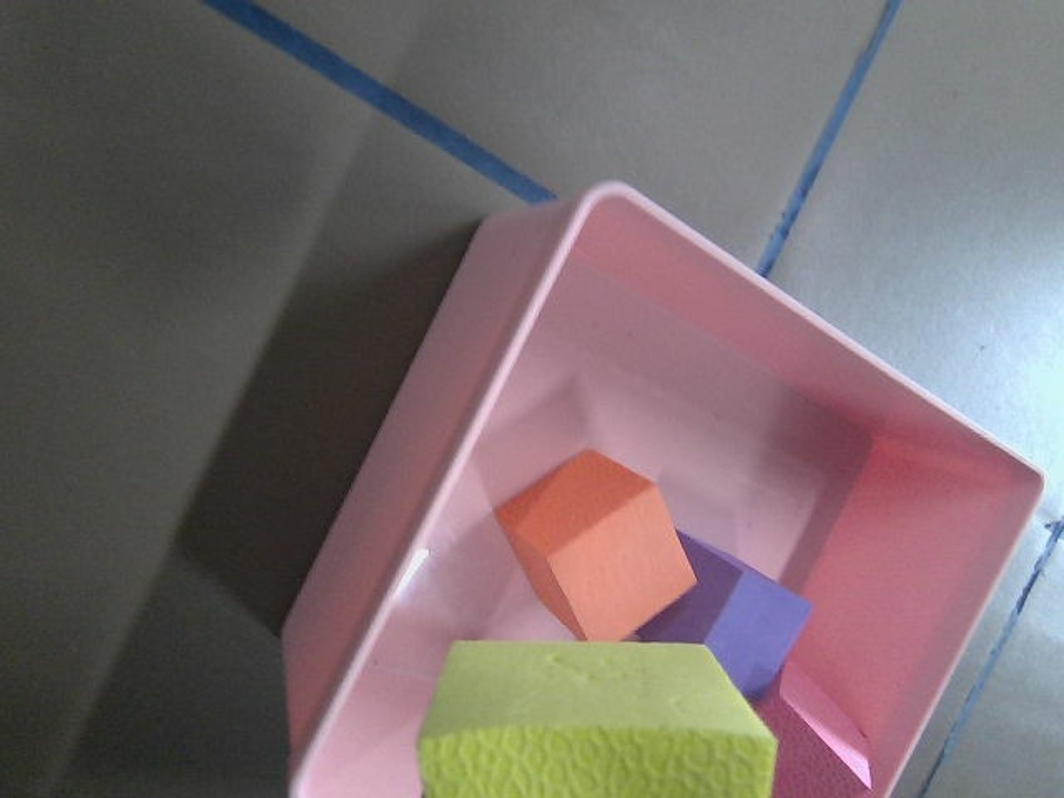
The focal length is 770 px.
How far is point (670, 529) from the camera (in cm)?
35.6
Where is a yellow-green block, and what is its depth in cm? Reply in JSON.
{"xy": [529, 719], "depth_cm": 12.2}
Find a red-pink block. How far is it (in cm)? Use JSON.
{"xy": [822, 760], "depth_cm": 38.7}
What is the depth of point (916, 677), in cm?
42.7
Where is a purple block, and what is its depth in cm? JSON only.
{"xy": [737, 610], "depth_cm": 38.8}
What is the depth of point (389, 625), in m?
0.37
